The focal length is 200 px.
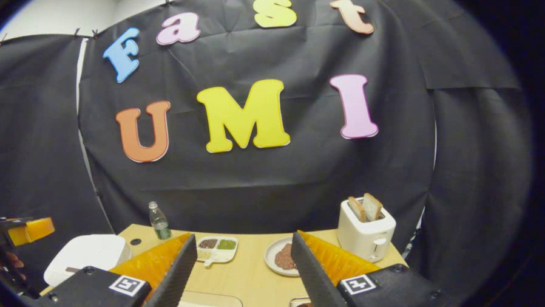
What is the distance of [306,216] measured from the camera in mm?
837

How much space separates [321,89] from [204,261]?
88.1 centimetres

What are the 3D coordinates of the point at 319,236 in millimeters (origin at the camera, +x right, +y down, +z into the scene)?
(188, 347, 661)

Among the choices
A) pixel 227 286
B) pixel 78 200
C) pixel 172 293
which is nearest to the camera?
pixel 172 293

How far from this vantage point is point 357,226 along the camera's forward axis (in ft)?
1.53

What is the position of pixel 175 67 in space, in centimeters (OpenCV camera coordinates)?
(-43.9, -47.2, 76.6)

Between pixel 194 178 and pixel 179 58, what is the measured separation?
0.66 metres

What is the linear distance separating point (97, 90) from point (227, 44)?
803mm

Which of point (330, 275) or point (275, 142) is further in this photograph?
point (275, 142)

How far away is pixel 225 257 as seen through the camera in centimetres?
56.1

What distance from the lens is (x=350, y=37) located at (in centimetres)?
74.9

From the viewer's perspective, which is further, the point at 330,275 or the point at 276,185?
the point at 276,185

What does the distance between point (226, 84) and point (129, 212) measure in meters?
0.92

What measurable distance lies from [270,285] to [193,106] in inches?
32.51

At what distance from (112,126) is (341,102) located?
44.33 inches

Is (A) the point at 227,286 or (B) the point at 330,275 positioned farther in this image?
(A) the point at 227,286

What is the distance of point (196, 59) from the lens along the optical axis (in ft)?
2.52

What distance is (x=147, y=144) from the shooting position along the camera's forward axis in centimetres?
79.3

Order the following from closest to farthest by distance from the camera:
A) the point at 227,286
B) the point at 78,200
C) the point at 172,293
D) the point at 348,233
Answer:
the point at 172,293 → the point at 227,286 → the point at 348,233 → the point at 78,200

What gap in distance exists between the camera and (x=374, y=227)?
44.4 cm

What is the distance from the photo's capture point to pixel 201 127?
800mm

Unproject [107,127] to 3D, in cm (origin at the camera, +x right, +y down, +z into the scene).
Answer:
(-86.0, -17.3, 75.9)

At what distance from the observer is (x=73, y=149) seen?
656 mm
